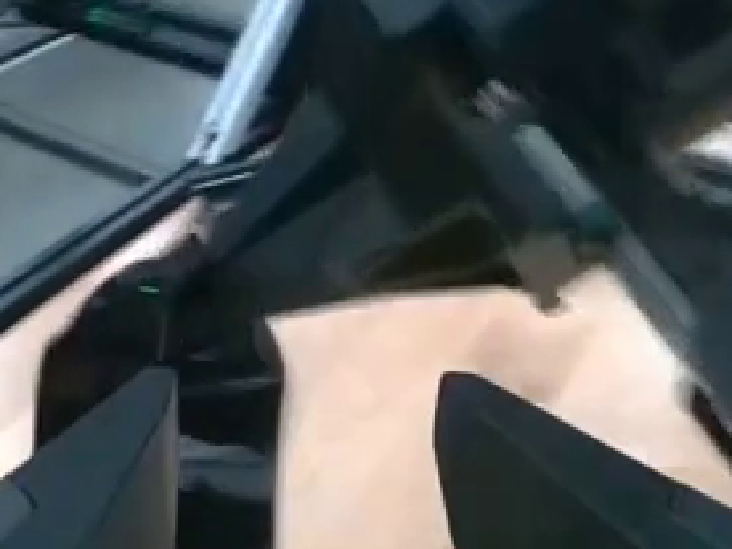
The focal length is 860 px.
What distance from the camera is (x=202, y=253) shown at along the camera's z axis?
0.189 metres

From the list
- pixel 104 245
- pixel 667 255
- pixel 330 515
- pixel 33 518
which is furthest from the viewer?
pixel 104 245

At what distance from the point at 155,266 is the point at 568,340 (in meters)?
0.303

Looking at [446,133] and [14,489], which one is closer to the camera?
[14,489]

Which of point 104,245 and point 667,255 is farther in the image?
point 104,245

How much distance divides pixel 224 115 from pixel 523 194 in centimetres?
47.0

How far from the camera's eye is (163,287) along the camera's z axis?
0.187m

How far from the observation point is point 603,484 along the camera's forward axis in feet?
0.264

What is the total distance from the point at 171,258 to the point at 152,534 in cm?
10.9

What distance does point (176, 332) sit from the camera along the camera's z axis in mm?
185

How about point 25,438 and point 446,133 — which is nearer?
point 446,133

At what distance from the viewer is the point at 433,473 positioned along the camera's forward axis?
36.7 cm

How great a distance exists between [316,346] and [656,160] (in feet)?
0.922

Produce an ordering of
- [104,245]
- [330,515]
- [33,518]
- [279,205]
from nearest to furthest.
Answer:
[33,518] → [279,205] → [330,515] → [104,245]

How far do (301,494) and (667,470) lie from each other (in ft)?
0.523

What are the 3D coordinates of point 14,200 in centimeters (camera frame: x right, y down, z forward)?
(-84.7, -18.0, 198.8)

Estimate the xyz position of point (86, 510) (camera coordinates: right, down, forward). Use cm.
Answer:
(-2.3, 1.9, 6.7)

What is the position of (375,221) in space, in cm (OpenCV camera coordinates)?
(0.1, -1.1, 17.9)

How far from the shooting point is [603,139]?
164 mm

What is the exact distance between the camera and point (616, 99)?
16.2 cm

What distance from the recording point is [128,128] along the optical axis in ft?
7.719

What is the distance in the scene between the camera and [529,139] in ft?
0.536
